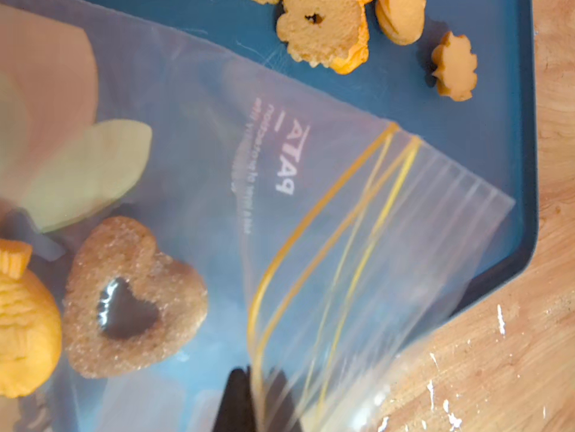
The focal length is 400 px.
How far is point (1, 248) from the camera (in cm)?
13.2
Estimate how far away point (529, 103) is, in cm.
34.4
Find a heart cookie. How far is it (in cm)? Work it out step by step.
Pixel: (122, 267)
Edge pixels: (72, 264), (172, 353)
Size in the image = sqrt((172 - 72)^2 + (353 - 264)^2) = 134 px
Physical size: about 5.2 cm
Distance = focal length * physical size / size in the image = 400 * 5.2 / 134 = 15.5 cm
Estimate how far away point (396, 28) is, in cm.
23.5
